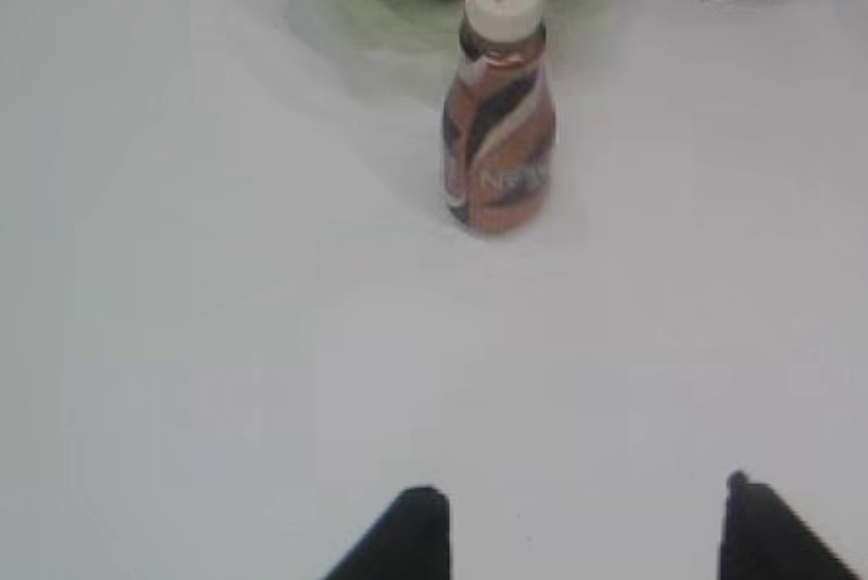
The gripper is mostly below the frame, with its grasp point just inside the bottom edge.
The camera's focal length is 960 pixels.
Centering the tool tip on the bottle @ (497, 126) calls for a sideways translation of 3.7 cm left.
